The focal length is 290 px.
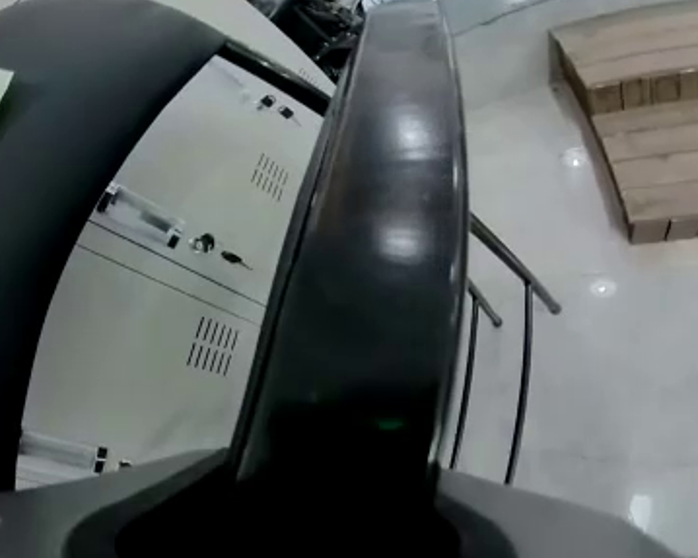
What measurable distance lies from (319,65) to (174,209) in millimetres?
1171

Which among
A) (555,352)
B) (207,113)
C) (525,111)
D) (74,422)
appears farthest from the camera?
(525,111)

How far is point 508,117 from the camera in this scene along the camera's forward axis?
0.969m

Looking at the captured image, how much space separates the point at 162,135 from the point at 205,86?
0.126 metres

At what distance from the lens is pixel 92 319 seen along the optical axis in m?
0.235

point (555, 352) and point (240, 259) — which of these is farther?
point (555, 352)

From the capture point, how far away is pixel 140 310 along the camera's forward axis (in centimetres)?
27.9

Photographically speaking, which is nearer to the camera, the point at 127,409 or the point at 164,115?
the point at 127,409

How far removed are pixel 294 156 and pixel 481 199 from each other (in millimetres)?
665

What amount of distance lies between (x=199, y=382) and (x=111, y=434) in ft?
0.406

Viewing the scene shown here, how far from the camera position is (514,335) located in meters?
0.682

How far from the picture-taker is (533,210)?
790 mm

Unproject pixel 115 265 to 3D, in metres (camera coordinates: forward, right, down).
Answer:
(0.262, -0.255, -0.021)

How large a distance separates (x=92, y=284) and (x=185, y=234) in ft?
0.432

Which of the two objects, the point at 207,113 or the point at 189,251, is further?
the point at 207,113

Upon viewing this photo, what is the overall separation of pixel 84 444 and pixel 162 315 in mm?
173

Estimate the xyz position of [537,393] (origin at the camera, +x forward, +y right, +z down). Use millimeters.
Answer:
(592, 431, 244)

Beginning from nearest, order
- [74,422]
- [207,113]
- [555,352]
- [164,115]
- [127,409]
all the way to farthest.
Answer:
[74,422] < [127,409] < [164,115] < [207,113] < [555,352]

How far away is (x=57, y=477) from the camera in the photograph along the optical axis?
168 millimetres

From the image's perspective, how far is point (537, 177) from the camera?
81.8 centimetres

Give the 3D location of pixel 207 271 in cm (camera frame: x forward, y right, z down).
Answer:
(35.4, -18.4, -1.3)

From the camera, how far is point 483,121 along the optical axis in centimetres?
104.2

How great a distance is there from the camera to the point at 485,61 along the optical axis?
90.3 centimetres
